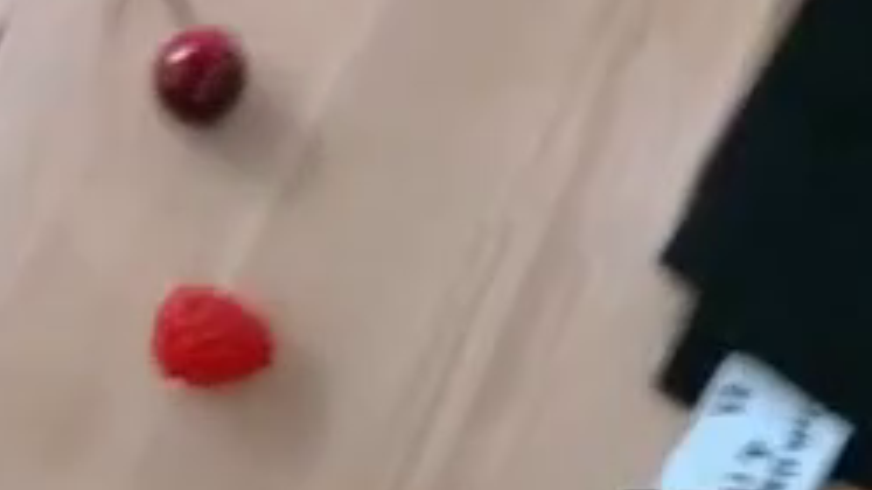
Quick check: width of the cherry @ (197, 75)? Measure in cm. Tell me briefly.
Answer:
The span of the cherry @ (197, 75) from edge to edge is 2.1cm.
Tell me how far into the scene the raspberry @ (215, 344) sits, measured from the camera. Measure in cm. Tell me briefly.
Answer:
In this image, the depth of the raspberry @ (215, 344) is roughly 25.1cm.
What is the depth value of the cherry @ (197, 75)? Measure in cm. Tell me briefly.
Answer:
From the lens, the cherry @ (197, 75) is about 25.9cm away.
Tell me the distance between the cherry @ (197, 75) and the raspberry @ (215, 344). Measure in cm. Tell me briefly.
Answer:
The distance separating the cherry @ (197, 75) and the raspberry @ (215, 344) is roughly 6.3cm.
